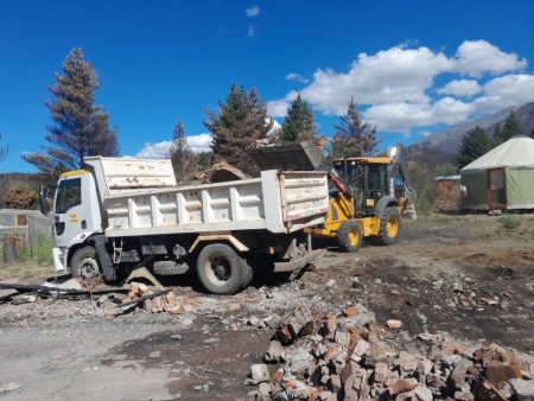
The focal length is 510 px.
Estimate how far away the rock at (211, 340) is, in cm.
628.3
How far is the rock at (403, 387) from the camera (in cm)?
390.8
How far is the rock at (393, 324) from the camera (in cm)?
650.8
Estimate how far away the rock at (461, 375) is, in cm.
393.0
